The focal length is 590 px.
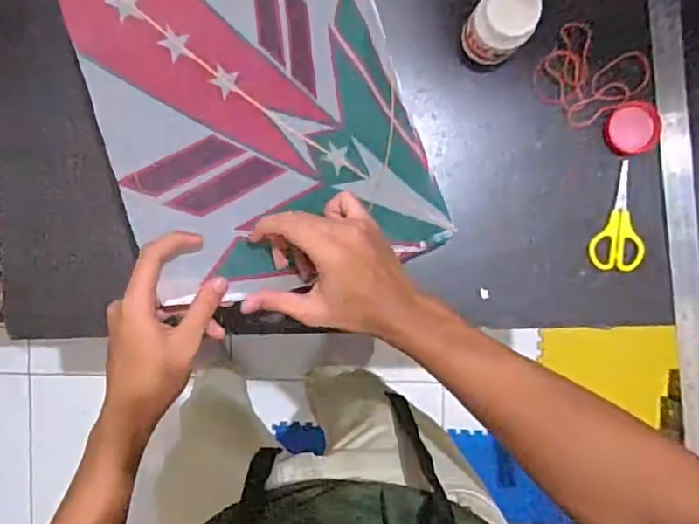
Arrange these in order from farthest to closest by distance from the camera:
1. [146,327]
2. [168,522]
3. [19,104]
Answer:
[168,522]
[19,104]
[146,327]

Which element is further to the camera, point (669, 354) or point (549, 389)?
point (669, 354)

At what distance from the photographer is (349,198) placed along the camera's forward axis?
0.512 meters

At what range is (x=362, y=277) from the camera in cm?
47.6

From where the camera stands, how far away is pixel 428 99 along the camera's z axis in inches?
26.72

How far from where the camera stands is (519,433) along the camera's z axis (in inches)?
17.42

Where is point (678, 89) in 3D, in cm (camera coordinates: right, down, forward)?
(33.6, -17.9, 69.0)

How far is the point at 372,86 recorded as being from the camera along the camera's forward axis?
636 millimetres

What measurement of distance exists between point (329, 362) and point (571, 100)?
764mm

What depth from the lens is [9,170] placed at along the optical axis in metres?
0.656

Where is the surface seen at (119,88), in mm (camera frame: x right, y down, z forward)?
(-192, -144, 475)

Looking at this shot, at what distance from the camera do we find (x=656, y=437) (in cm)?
39.6

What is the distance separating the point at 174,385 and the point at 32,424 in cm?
120.9

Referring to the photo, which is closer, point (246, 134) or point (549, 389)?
point (549, 389)

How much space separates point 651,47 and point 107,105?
1.865ft

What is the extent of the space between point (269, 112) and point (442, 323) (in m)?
0.254

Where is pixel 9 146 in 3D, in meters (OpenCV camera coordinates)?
(-0.400, -0.137, 0.651)

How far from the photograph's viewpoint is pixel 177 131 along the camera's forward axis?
50.1 centimetres

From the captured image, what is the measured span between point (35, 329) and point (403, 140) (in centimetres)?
48.6

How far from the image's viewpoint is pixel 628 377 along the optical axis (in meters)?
0.731

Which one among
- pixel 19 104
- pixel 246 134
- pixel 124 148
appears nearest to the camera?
pixel 124 148

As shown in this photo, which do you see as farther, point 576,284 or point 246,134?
point 576,284

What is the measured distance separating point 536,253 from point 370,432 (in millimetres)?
268
